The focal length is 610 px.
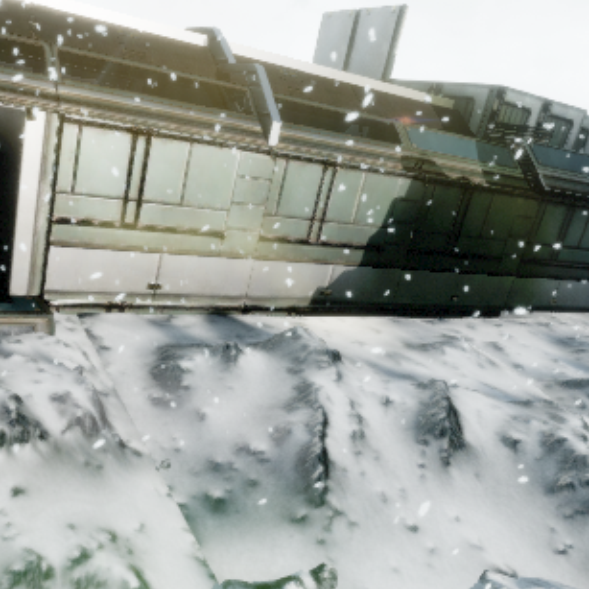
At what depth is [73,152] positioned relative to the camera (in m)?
8.27

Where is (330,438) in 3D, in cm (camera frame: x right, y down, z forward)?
(38, 172, 750)

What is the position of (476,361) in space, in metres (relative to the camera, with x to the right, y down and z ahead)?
(3.10, 1.21, 11.69)

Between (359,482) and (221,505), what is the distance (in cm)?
167

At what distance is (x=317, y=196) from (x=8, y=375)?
6526mm

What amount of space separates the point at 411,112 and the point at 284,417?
9814mm

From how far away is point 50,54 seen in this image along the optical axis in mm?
8597

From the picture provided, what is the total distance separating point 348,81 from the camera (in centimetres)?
1457

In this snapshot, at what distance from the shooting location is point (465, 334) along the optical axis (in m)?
13.5

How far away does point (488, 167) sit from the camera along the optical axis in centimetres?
1442

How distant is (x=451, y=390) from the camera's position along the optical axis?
31.0 ft

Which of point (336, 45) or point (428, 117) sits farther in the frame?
point (336, 45)

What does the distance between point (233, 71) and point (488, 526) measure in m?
8.50

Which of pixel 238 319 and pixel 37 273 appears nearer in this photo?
pixel 37 273

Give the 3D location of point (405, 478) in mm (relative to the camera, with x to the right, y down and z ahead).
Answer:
(1253, 2200, 7632)

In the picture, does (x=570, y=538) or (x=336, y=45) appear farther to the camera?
(x=336, y=45)

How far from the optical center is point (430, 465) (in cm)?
799

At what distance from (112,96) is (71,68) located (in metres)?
6.18

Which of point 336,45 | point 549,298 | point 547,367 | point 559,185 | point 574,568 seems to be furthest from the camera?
point 336,45

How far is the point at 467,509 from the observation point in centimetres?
766

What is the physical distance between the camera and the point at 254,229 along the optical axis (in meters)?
10.5

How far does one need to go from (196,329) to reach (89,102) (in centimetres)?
381

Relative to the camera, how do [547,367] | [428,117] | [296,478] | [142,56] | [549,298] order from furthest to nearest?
[549,298], [428,117], [547,367], [142,56], [296,478]
